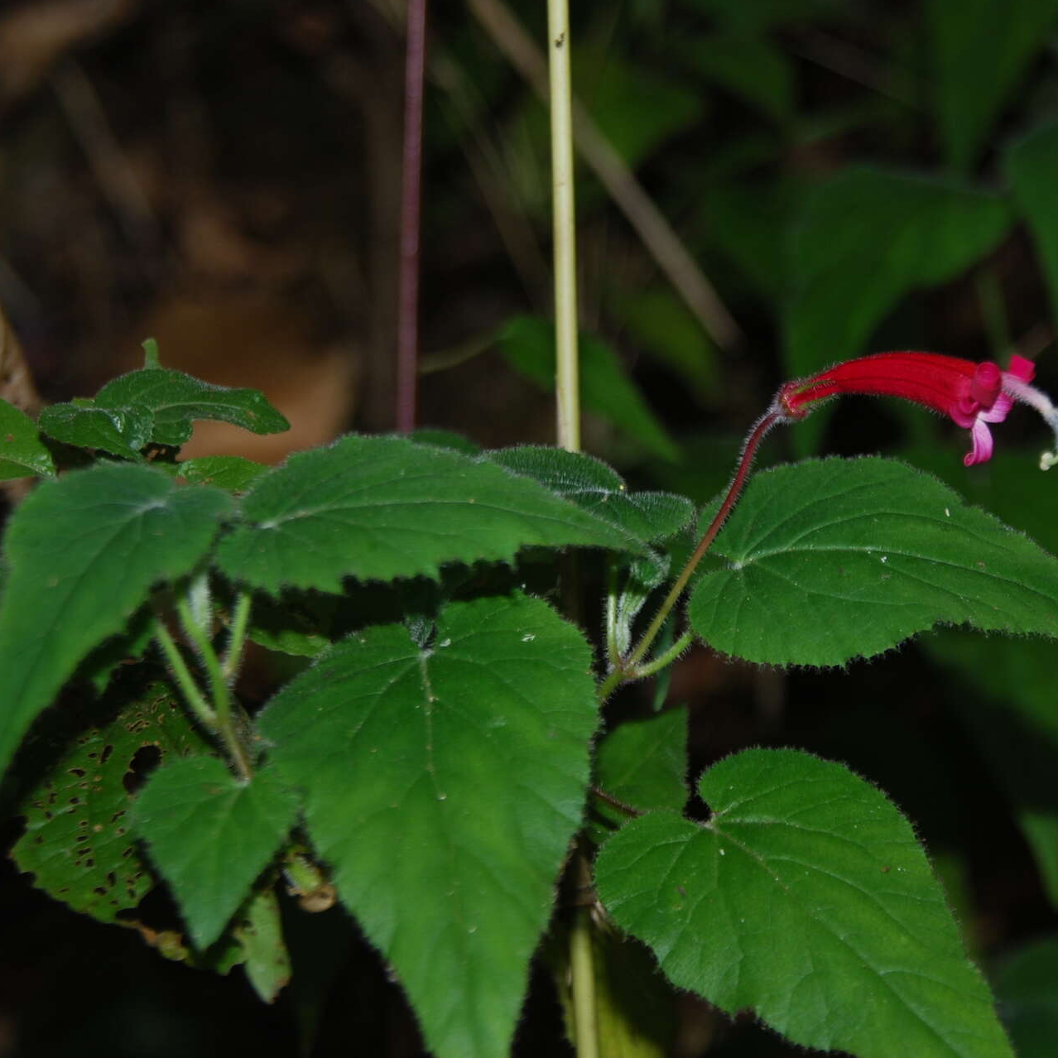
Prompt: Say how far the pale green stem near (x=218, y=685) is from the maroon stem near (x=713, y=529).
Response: 0.061 m

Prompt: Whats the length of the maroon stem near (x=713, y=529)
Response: 0.039 m

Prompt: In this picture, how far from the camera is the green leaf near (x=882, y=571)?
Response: 0.229 m

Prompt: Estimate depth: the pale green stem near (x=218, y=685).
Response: 0.212 m

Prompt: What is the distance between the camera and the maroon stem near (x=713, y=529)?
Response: 0.237 m

